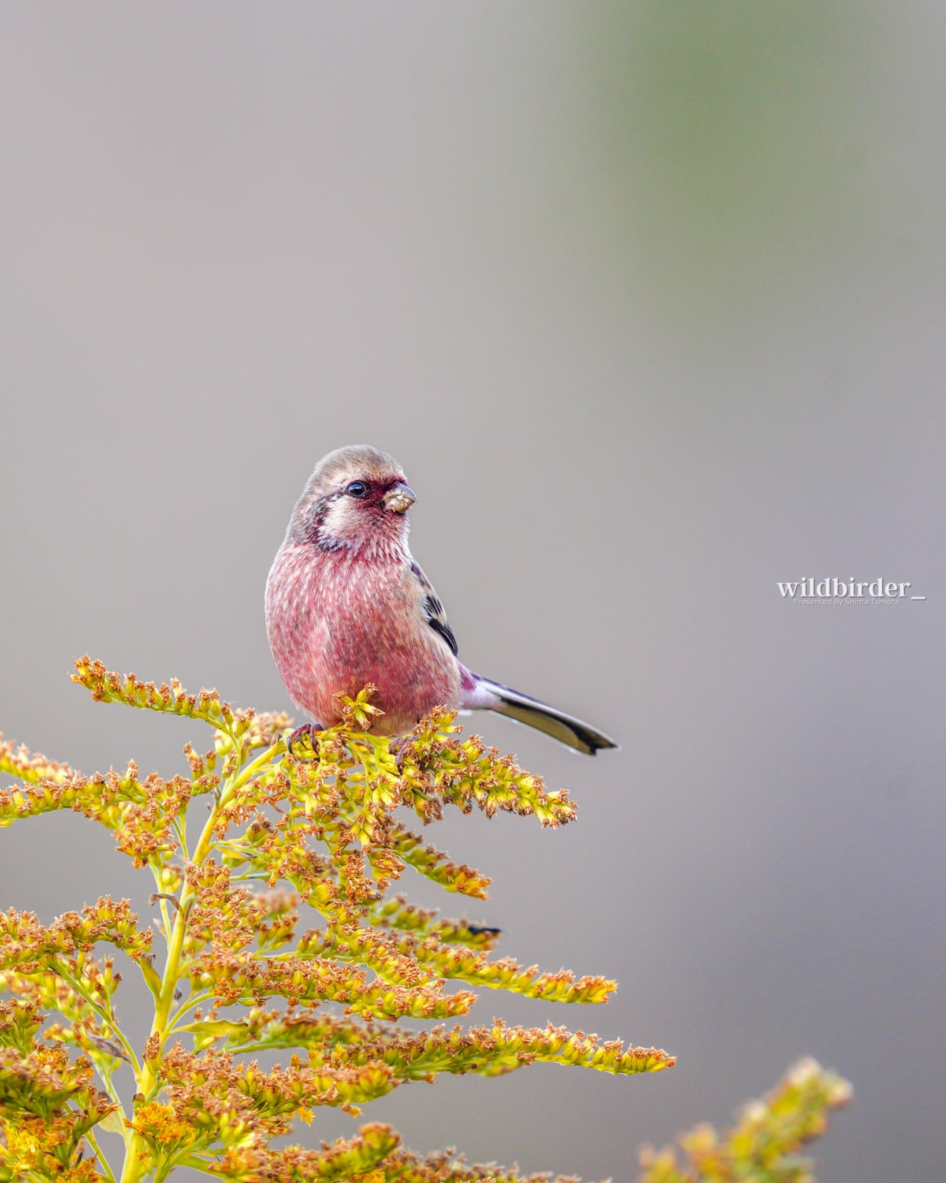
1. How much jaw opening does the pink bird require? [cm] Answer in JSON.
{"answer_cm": 4.6}
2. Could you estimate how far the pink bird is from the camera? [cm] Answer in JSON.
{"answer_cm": 41.2}
